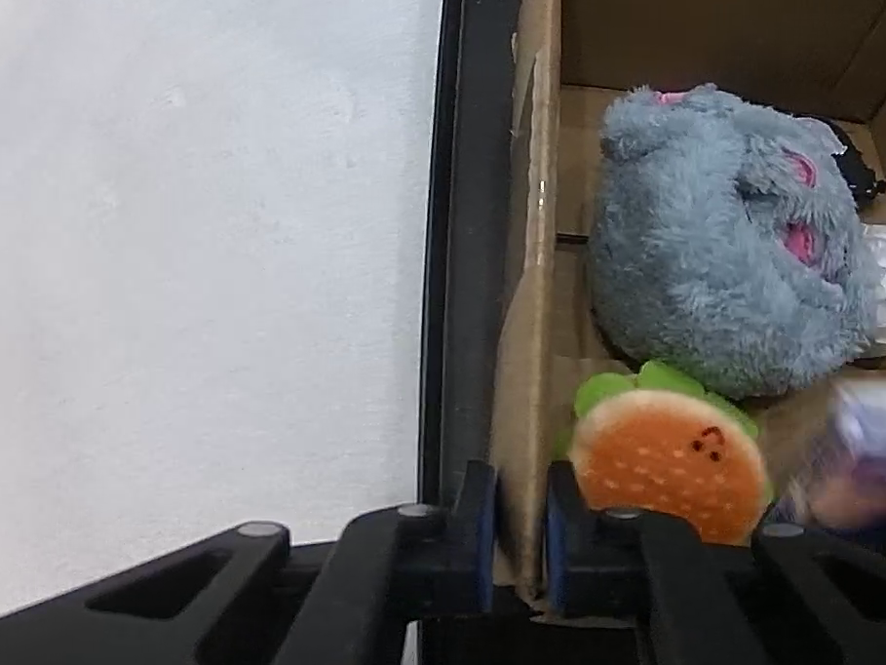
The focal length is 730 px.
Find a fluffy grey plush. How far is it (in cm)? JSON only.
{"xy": [733, 268], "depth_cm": 18.0}
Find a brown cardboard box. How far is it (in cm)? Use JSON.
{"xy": [792, 13], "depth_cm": 23.2}
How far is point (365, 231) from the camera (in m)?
0.258
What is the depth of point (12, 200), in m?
0.259
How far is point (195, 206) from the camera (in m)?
0.260
